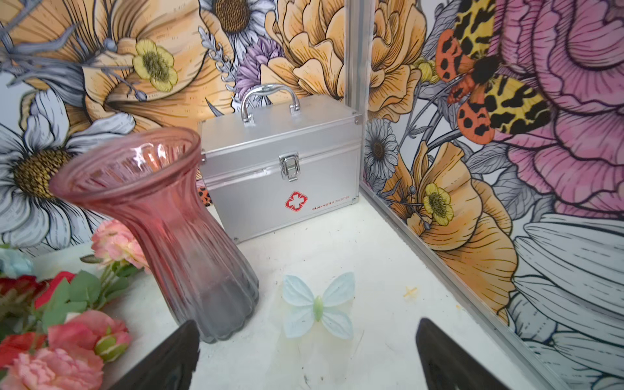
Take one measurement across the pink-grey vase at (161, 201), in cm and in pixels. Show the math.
Real size ≈ 21.9 cm
Endpoints: (105, 143), (258, 300)
Size in pixels = √((258 − 105)² + (300 − 143)²) = 219 px
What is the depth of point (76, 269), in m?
0.387
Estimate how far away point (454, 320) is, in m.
0.263
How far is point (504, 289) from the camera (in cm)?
27.5
